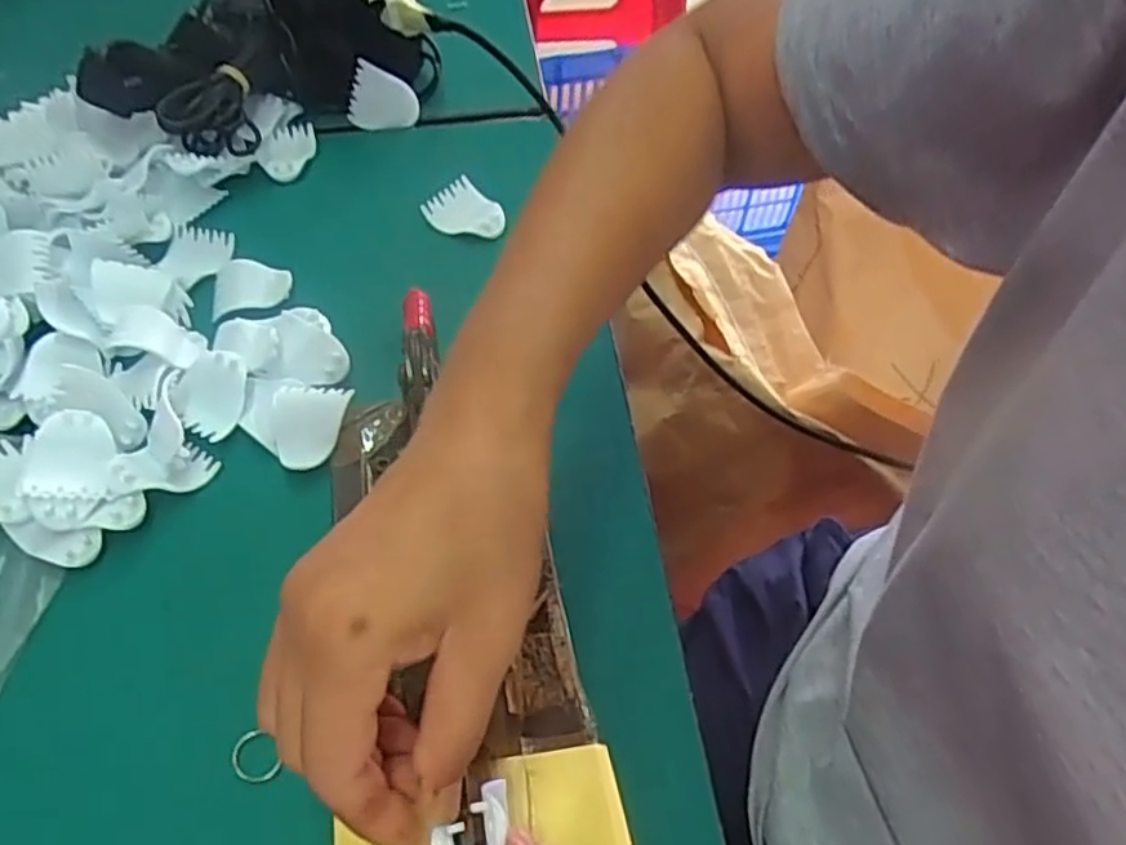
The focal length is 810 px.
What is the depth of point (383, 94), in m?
0.536
